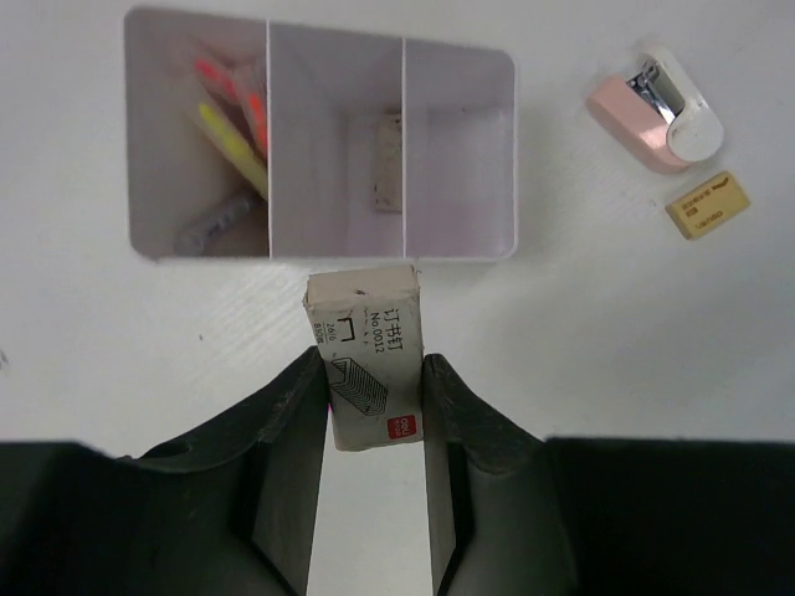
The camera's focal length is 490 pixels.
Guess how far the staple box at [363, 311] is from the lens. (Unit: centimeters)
Around 12.3cm.
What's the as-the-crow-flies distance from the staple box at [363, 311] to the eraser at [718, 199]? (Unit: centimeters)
Around 22.7cm.
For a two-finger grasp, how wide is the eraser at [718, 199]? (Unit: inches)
Around 0.9in.
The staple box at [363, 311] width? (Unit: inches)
Around 1.0in.
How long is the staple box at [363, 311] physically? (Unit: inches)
Around 2.0in.
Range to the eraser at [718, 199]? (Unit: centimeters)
Around 25.1cm.
